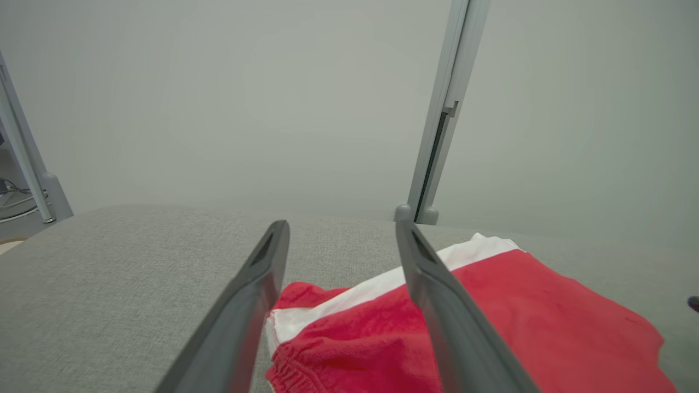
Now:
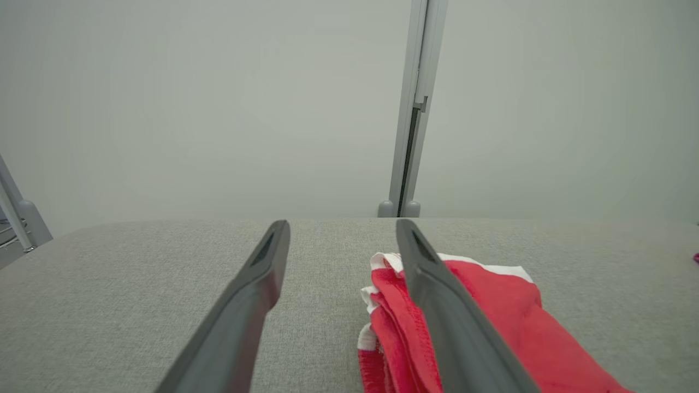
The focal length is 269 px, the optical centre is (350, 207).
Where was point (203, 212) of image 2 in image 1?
[221, 199]
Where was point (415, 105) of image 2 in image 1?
[444, 109]
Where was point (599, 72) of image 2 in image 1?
[639, 91]
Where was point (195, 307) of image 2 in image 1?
[214, 300]
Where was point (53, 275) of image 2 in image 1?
[73, 253]
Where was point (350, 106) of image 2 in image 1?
[377, 106]
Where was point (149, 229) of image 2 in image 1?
[171, 214]
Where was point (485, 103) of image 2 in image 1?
[517, 113]
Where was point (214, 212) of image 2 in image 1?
[232, 201]
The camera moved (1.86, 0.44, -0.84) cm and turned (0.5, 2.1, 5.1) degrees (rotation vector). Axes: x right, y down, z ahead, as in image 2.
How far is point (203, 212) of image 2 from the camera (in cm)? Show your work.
In image 1: (221, 199)
Lens distortion: small
Corrected for the turn = (221, 199) rotated by (-0.5, -2.1, -5.1) degrees = (209, 213)
Disparity in x = 209 - 203 = 6 px, too small to triangulate
Depth by eye: about 71.7 cm
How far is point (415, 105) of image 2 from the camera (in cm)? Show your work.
In image 1: (444, 109)
Lens distortion: small
Corrected for the turn = (444, 109) rotated by (-0.5, -2.1, -5.1) degrees = (424, 105)
Disparity in x = 424 - 415 = 9 px, too small to triangulate
Depth by eye: about 63.3 cm
